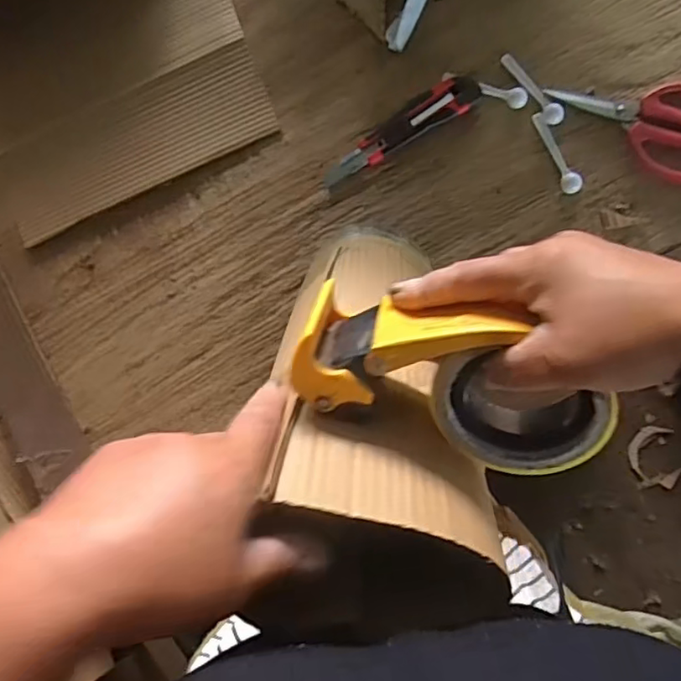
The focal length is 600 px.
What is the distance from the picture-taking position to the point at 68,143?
70.5 centimetres

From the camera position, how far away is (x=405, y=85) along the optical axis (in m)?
0.637

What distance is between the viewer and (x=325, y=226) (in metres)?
0.667

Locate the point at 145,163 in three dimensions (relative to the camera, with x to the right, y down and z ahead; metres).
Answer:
(-0.228, -0.207, 0.698)

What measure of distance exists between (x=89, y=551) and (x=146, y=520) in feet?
0.075

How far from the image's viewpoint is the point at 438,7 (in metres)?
0.633

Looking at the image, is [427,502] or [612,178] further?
[612,178]

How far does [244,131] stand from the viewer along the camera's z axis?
0.677 m

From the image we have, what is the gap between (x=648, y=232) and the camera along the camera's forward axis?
609 mm

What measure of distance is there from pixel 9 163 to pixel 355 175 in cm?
42.1

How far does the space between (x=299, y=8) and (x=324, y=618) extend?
2.026 ft

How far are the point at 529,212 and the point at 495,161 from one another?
65mm

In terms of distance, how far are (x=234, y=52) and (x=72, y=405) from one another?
45.4 centimetres

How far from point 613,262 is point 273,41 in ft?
1.759

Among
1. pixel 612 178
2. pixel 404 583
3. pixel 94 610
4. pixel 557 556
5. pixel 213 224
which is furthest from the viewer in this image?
pixel 557 556

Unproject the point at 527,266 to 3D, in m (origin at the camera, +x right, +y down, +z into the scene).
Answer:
(0.087, -0.035, 0.277)

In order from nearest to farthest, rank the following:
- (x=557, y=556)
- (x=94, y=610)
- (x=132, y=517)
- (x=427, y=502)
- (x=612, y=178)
(x=94, y=610) → (x=132, y=517) → (x=427, y=502) → (x=612, y=178) → (x=557, y=556)

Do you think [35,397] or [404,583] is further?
[35,397]

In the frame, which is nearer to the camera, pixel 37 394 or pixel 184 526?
pixel 184 526

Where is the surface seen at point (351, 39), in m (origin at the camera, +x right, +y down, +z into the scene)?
(0.012, -0.327, 0.649)

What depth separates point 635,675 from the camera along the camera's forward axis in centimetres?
20.6

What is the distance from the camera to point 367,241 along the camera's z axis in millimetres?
548

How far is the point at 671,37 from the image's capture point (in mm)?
599
